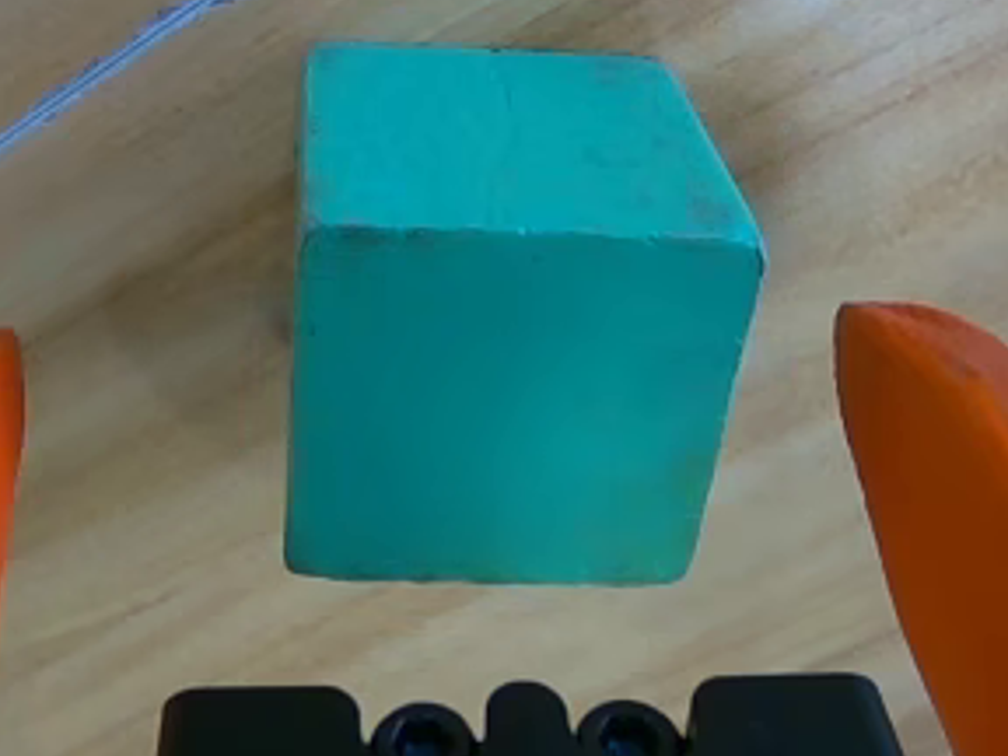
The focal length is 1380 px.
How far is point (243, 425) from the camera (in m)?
0.177
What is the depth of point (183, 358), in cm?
17.1
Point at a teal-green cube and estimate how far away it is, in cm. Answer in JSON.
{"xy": [533, 246], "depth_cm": 11.7}
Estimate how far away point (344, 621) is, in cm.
19.5
